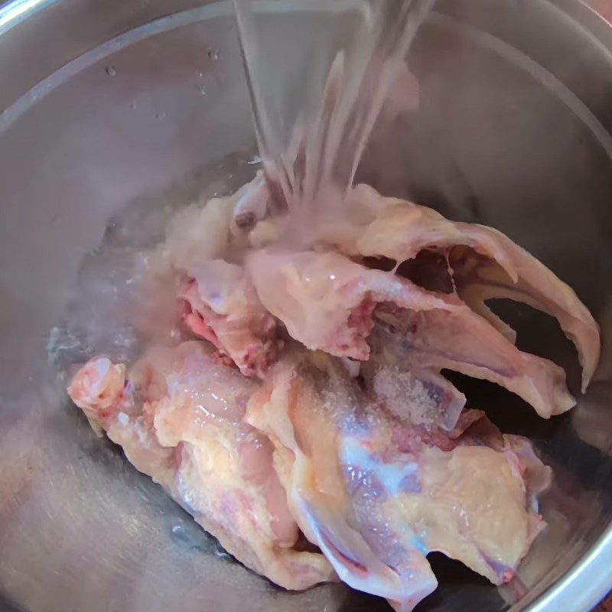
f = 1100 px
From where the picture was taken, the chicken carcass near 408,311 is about eighteen inches away.
